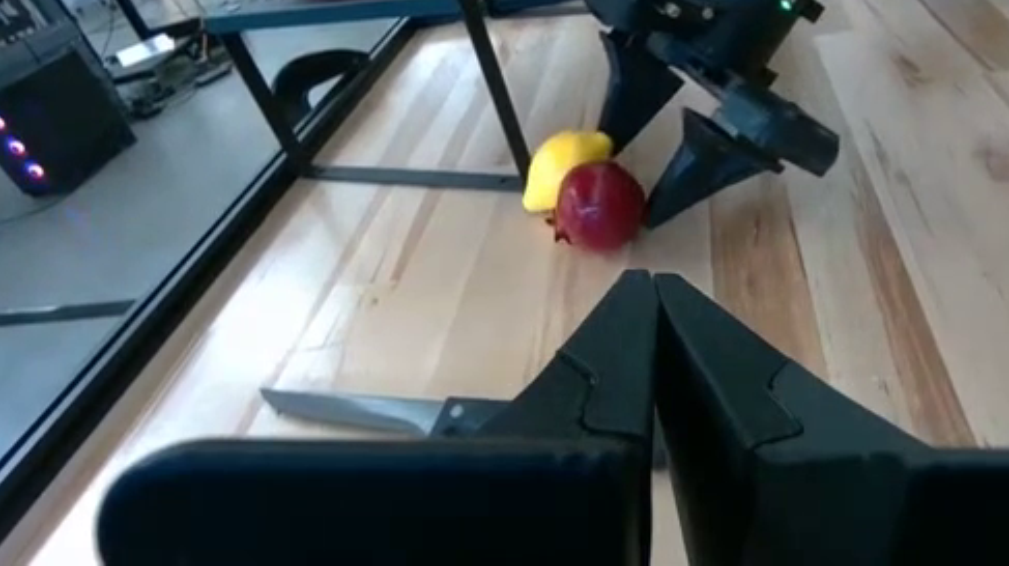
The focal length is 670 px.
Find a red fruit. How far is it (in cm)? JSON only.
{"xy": [599, 202], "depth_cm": 35.7}
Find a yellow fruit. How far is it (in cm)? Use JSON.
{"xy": [577, 148], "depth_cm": 40.1}
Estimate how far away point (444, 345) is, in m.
0.339
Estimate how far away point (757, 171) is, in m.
0.352
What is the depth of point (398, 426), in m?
0.295
